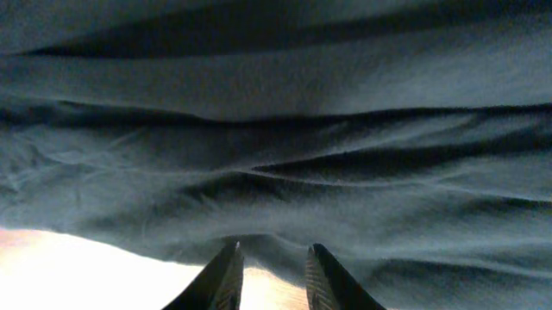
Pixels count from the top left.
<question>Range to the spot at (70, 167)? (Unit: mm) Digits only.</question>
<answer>202</answer>
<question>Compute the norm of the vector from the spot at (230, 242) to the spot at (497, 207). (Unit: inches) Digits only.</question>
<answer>5.4</answer>
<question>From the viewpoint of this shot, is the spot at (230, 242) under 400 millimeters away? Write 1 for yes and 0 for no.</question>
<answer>1</answer>
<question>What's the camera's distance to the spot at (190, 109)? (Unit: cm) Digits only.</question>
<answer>15.1</answer>
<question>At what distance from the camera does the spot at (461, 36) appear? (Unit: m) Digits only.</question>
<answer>0.097</answer>
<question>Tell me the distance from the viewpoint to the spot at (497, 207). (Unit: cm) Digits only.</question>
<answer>11.4</answer>
